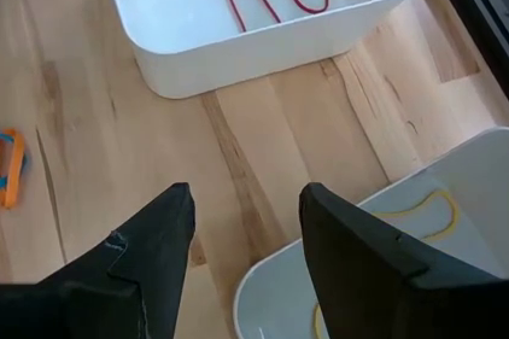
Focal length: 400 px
distance from fingertips to the light grey basket located at (487, 253) in cm? Round it. Roughly 25 cm
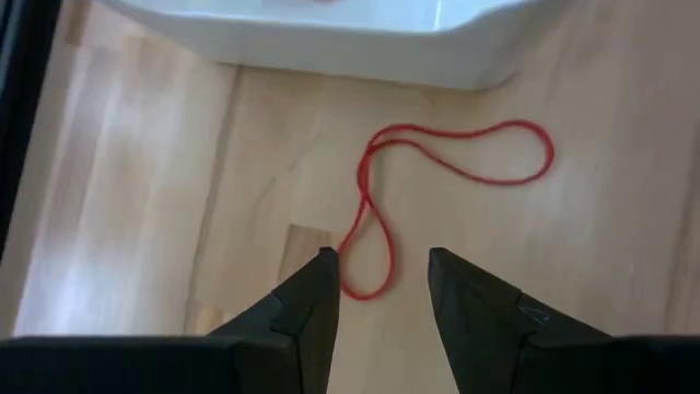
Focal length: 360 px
distance from fingertips to the white rectangular plastic basket located at (327, 32) in cm? Round it. Roughly 8 cm
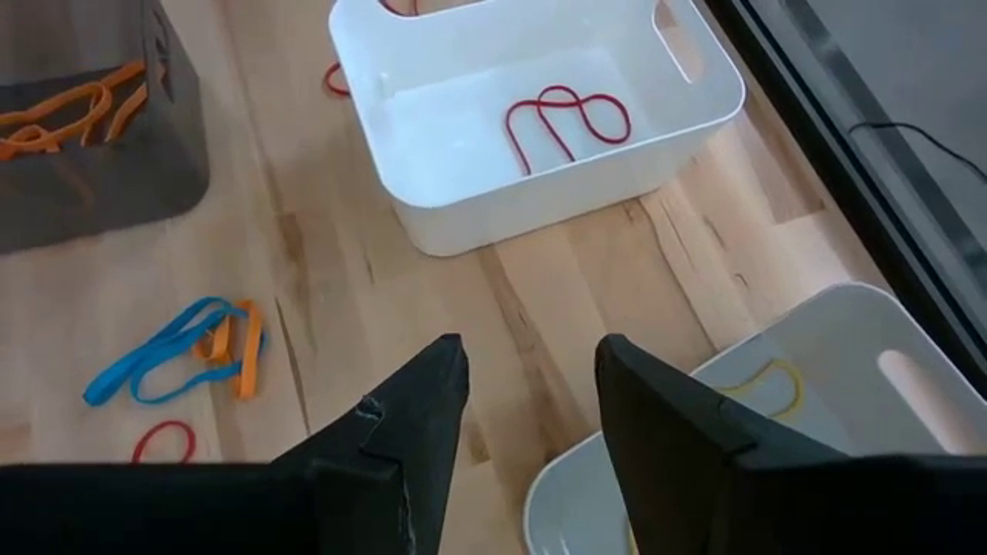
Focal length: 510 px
distance from fingertips to the light grey basket located at (802, 417) in cm? Round it. Roughly 24 cm
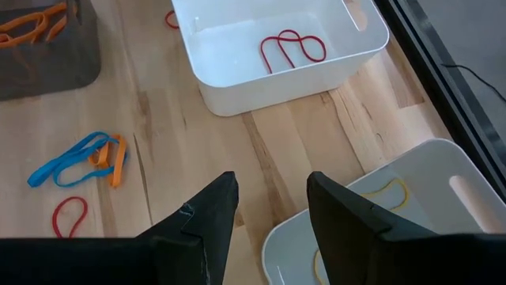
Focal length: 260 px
distance from fingertips to the grey basket located at (430, 188) in cm? Round it. Roughly 23 cm
